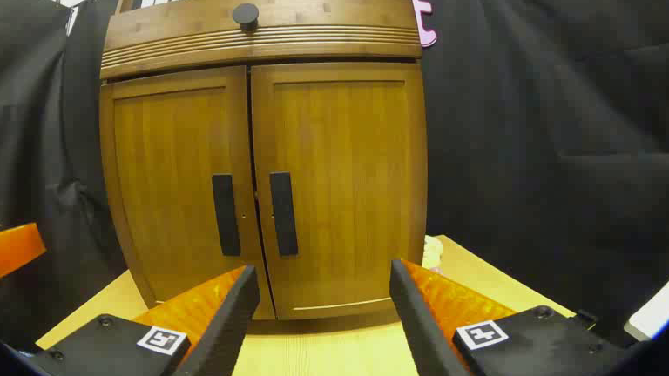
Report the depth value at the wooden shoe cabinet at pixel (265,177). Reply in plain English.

The range from the camera to the wooden shoe cabinet at pixel (265,177) is 16.8 in.

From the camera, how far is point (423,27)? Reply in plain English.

The camera sees point (423,27) at a depth of 35.6 in.

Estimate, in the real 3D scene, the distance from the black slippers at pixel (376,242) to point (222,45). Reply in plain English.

I don't see any black slippers in this image.

